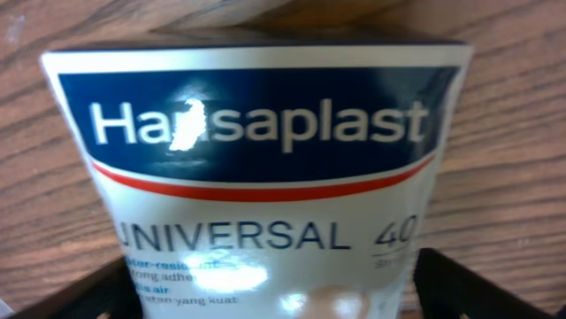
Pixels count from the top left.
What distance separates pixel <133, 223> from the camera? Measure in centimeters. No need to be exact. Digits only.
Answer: 6
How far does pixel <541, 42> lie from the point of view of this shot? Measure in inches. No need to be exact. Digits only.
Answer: 3
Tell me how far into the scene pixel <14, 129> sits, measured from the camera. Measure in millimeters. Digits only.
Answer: 101
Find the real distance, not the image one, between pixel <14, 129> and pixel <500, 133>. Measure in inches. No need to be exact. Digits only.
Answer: 7
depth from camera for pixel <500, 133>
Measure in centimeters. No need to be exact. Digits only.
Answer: 9
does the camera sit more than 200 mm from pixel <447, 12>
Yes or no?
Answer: no
